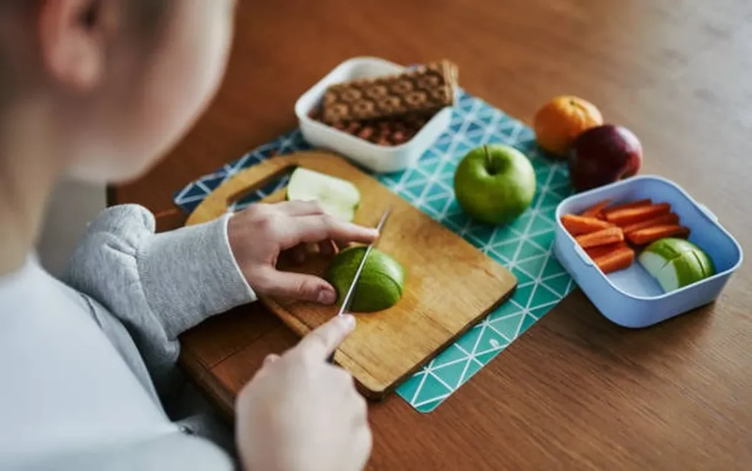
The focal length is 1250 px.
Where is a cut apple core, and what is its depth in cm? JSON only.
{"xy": [325, 192], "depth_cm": 119.7}
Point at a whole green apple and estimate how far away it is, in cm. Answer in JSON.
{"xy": [495, 183], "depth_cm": 115.8}
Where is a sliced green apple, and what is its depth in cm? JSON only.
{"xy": [676, 262], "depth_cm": 108.6}
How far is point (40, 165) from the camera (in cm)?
81.4
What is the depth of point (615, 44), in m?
1.425
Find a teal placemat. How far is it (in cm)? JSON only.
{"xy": [445, 209], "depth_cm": 121.2}
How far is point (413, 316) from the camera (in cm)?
108.4
